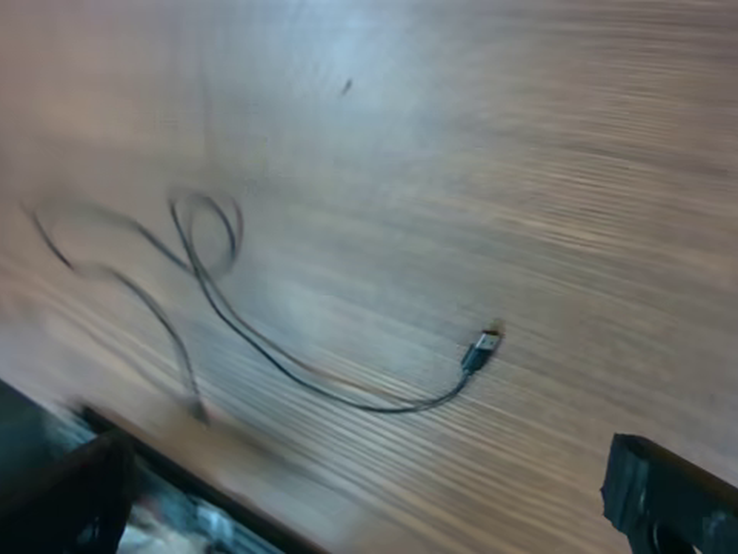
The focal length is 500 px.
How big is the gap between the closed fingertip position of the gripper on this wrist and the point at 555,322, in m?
0.226

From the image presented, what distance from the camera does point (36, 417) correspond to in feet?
2.405

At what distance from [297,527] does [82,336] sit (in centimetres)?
33.2

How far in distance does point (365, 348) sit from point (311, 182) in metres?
0.127

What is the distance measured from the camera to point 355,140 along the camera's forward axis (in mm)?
327

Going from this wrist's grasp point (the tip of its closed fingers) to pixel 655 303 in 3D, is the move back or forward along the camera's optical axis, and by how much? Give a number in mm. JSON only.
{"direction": "forward", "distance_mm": 167}

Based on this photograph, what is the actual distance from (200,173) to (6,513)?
1.228 ft

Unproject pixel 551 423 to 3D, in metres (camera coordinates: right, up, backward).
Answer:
(0.115, -0.093, -0.312)

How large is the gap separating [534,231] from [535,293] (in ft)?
0.122

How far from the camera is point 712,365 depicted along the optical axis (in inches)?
10.06

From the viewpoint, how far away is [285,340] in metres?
0.412

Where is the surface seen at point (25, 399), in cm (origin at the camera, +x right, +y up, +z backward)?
(-49.4, -17.6, -72.2)

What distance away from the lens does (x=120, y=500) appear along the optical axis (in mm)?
90

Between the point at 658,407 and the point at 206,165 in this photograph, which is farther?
the point at 206,165

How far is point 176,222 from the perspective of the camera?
1.448 feet

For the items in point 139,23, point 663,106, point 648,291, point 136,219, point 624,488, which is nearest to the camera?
point 624,488

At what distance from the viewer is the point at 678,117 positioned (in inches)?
9.22

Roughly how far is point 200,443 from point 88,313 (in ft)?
0.647

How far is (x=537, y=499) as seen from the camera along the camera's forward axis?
0.333 meters

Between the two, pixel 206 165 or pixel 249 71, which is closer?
pixel 249 71

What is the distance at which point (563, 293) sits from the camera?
28.5 centimetres

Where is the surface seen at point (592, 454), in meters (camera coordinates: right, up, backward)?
(0.138, -0.109, -0.303)

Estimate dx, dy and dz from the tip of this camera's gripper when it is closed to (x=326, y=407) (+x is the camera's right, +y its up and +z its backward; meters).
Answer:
(-0.036, -0.072, -0.314)

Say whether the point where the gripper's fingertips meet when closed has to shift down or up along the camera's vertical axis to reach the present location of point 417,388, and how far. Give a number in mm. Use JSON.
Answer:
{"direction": "down", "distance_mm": 45}

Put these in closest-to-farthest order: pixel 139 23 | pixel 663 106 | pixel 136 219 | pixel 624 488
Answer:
pixel 624 488, pixel 663 106, pixel 139 23, pixel 136 219

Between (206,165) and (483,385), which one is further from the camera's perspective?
(206,165)

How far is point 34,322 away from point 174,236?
32.7 cm
